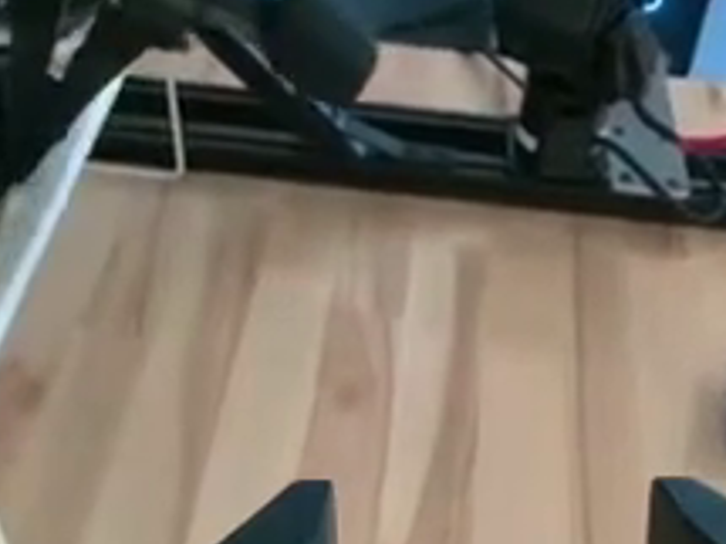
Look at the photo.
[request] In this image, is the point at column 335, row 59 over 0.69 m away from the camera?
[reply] No.
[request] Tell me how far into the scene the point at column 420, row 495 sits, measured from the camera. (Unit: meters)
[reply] From where the picture was taken, the point at column 420, row 495 is about 0.527 m away.
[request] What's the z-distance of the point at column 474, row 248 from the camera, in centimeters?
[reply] In camera coordinates, the point at column 474, row 248 has a depth of 67.5 cm.
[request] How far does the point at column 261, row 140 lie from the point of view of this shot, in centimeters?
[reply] The point at column 261, row 140 has a depth from the camera of 72.4 cm.
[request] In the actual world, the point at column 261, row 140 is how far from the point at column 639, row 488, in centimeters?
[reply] The actual distance between the point at column 261, row 140 and the point at column 639, row 488 is close to 33.6 cm.
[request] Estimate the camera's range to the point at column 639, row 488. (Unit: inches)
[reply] In camera coordinates, the point at column 639, row 488 has a depth of 21.1 in.
